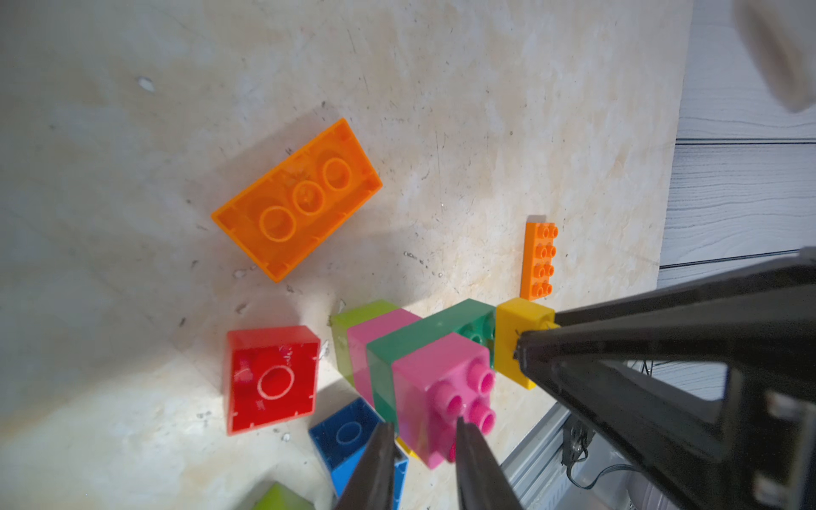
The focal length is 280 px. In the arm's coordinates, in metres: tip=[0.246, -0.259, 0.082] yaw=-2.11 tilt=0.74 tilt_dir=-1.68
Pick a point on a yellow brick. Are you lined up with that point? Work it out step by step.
Yellow brick: at (522, 315)
Where the gripper would land, going straight down: (418, 432)
Error right in the image ~ 0.049 m
Error up in the image ~ 0.029 m
Image right, in the arm's axes = (cos(yaw), sin(yaw)) = (cos(-2.11), sin(-2.11)) = (-0.513, -0.858)
Image up, in the arm's axes = (-sin(yaw), cos(yaw)) = (0.858, -0.513)
Move = error right * image right + error up * image up = 0.049 * (-0.513, -0.858) + 0.029 * (0.858, -0.513) = (0.000, -0.057) m
Goal = tip + move = (0.246, -0.259) + (0.000, -0.057) = (0.246, -0.316) m
Length of the move = sqrt(0.000**2 + (-0.057)**2) = 0.057 m
Lined up (within 0.02 m)? 0.057 >= 0.02, so no
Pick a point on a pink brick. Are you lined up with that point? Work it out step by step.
Pink brick: at (443, 376)
Where the gripper would land, going straight down: (418, 432)
Error right in the image ~ 0.005 m
Error up in the image ~ 0.021 m
Image right, in the arm's axes = (cos(yaw), sin(yaw)) = (cos(-2.11), sin(-2.11)) = (-0.513, -0.858)
Image up, in the arm's axes = (-sin(yaw), cos(yaw)) = (0.858, -0.513)
Move = error right * image right + error up * image up = 0.005 * (-0.513, -0.858) + 0.021 * (0.858, -0.513) = (0.015, -0.015) m
Goal = tip + move = (0.246, -0.259) + (0.015, -0.015) = (0.261, -0.274) m
Length of the move = sqrt(0.015**2 + (-0.015)**2) = 0.021 m
Lined up (within 0.02 m)? 0.021 >= 0.02, so no
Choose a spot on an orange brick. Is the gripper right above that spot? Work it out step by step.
Orange brick: at (284, 215)
Where the gripper would land, going straight down: (418, 432)
Error right in the image ~ -0.021 m
Error up in the image ~ 0.067 m
Image right, in the arm's axes = (cos(yaw), sin(yaw)) = (cos(-2.11), sin(-2.11)) = (-0.513, -0.858)
Image up, in the arm's axes = (-sin(yaw), cos(yaw)) = (0.858, -0.513)
Move = error right * image right + error up * image up = -0.021 * (-0.513, -0.858) + 0.067 * (0.858, -0.513) = (0.068, -0.016) m
Goal = tip + move = (0.246, -0.259) + (0.068, -0.016) = (0.314, -0.275) m
Length of the move = sqrt(0.068**2 + (-0.016)**2) = 0.070 m
Lined up (within 0.02 m)? 0.070 >= 0.02, so no
